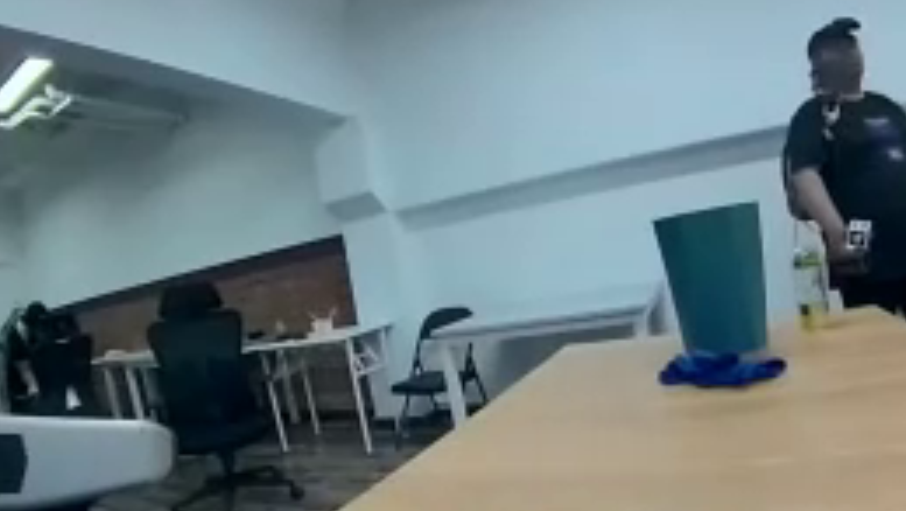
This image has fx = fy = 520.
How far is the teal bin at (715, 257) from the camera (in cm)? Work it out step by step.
True size ≈ 17.2 cm
Edge pixels: (672, 290), (762, 275)
Size in the image = sqrt((762 - 672)^2 + (290 - 275)^2) = 91 px
Distance from the camera = focal length * true size / size in the image = 520 * 17.2 / 91 = 98.3 cm
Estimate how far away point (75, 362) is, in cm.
304.8
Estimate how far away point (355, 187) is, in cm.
318.3
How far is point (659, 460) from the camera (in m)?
0.556
